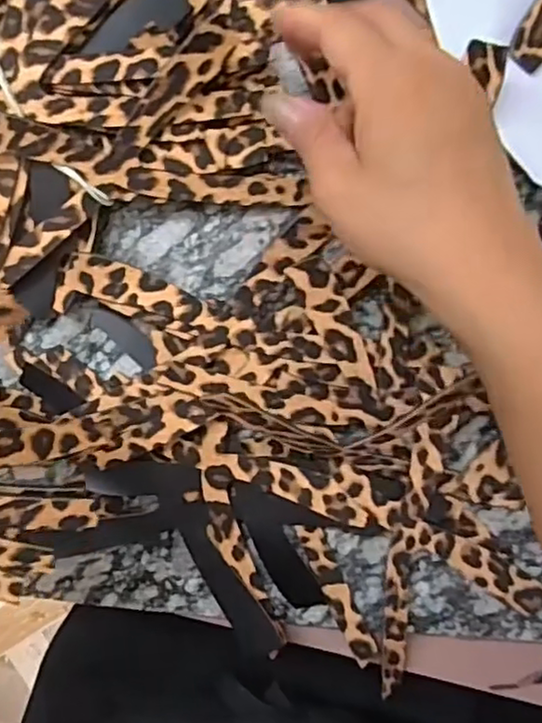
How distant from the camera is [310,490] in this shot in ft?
1.068

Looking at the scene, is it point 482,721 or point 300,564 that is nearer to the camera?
point 300,564

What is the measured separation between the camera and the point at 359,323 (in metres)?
0.336

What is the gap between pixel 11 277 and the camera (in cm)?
30.0

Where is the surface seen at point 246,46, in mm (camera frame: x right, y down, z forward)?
(-15, -149, 308)

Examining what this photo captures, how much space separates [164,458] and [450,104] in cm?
19.7

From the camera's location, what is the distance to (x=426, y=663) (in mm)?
365

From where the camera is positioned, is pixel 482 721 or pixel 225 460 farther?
pixel 482 721

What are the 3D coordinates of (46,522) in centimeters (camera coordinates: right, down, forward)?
(-8.7, 6.1, 23.2)

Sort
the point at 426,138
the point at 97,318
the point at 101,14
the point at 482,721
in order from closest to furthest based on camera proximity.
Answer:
1. the point at 426,138
2. the point at 101,14
3. the point at 97,318
4. the point at 482,721

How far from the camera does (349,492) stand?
32.5 centimetres

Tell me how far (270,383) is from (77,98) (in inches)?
6.31

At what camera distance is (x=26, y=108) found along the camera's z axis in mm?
277

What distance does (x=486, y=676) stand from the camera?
370mm

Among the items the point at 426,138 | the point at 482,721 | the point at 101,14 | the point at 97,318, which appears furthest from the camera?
the point at 482,721

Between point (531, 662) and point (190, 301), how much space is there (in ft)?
0.873

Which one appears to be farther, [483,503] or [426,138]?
[483,503]

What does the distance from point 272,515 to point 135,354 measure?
10.7 centimetres

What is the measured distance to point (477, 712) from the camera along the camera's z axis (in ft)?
1.248

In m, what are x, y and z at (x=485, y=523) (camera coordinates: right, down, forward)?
(0.103, 0.082, 0.348)

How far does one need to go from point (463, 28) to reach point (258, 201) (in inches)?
4.46

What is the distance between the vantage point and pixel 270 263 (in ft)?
1.029

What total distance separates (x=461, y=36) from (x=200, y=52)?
0.114 metres
